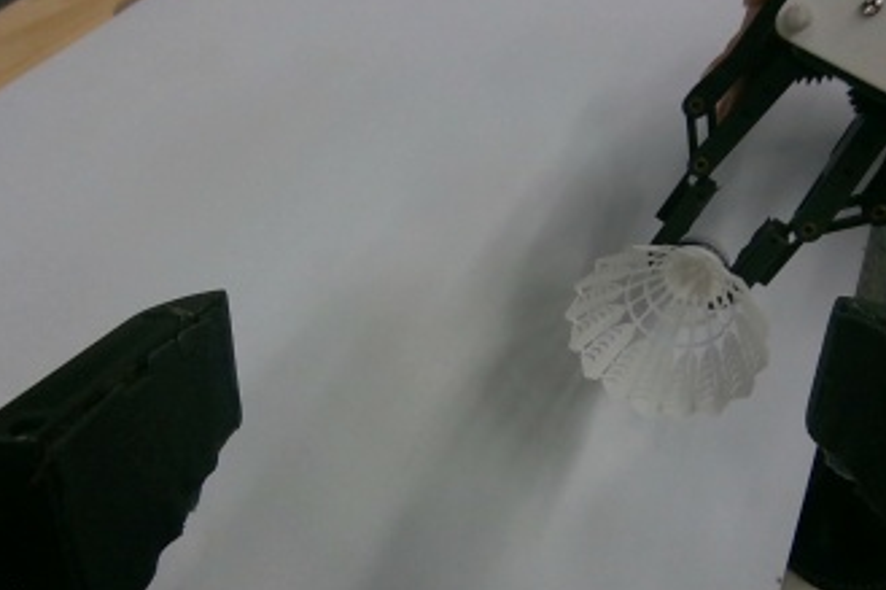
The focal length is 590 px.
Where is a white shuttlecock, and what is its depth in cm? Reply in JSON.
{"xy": [669, 324], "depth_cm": 23.2}
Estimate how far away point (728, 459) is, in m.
0.273
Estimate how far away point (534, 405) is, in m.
0.278
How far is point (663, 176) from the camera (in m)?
0.358
